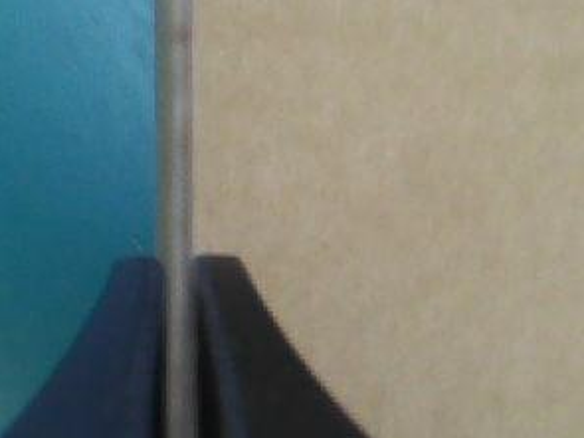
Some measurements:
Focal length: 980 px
<question>Estimate depth: the spot at pixel column 123, row 343.
Options: 0.047 meters | 0.191 meters | 0.094 meters | 0.023 meters</question>
<answer>0.094 meters</answer>
<question>Range to the spot at pixel column 94, row 262?
Options: 1.030 meters | 0.338 meters | 0.590 meters | 0.194 meters</question>
<answer>0.338 meters</answer>
<question>Could you estimate how far the spot at pixel column 86, row 54 is from the camera?
Options: 0.681 meters | 0.337 meters</question>
<answer>0.337 meters</answer>
